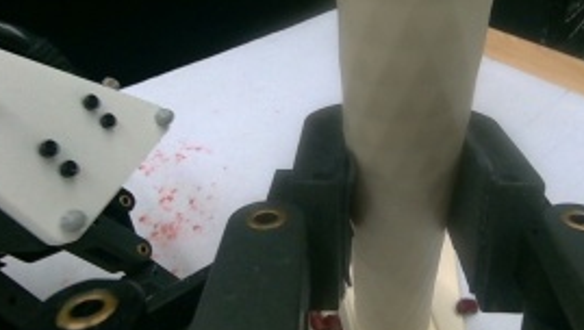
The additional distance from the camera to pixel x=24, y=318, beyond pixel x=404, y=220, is 7.5 centimetres.
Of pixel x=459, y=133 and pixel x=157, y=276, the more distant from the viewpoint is pixel x=157, y=276.
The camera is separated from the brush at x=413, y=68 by 6.8 centimetres.
